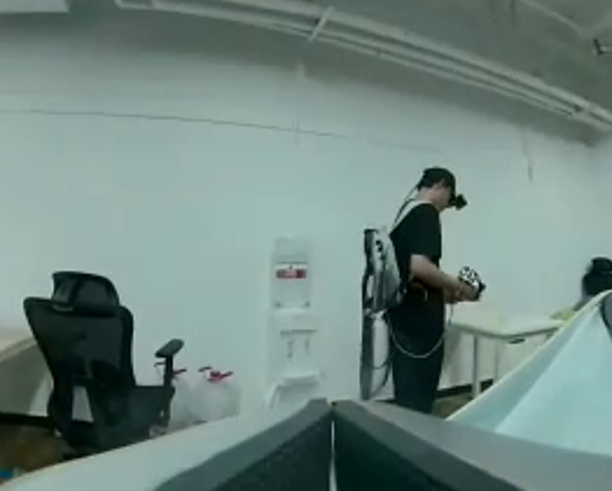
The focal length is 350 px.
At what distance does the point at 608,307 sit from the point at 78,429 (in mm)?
1787

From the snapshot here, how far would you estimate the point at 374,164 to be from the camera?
268.3 cm

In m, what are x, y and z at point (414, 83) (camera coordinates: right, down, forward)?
(0.941, -1.422, 2.837)

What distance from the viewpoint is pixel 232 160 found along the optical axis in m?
2.403

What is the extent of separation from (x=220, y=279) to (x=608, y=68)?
457.4cm

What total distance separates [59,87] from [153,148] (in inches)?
33.25

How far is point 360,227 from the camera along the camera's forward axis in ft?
8.588

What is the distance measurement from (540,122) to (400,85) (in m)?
1.797

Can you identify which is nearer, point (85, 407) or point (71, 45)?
point (85, 407)

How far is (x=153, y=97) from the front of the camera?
2.277 meters

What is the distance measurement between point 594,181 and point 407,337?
3714 mm

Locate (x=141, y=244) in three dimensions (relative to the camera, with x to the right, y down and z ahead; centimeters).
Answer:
(-107.0, -0.2, 221.3)

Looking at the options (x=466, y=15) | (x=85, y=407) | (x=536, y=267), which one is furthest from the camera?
(x=536, y=267)

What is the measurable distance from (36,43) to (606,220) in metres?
5.880

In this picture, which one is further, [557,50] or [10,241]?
[557,50]

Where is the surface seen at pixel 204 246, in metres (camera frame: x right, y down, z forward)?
(-0.673, 0.010, 2.319)

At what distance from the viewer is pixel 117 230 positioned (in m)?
2.180

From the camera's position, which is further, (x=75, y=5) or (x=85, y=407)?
(x=75, y=5)

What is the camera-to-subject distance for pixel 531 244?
10.172ft

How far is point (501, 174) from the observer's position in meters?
3.035

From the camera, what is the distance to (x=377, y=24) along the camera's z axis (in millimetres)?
2064

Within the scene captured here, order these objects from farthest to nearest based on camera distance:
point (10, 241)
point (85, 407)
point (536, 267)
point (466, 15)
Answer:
point (536, 267), point (466, 15), point (10, 241), point (85, 407)

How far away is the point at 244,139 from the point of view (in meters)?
2.428
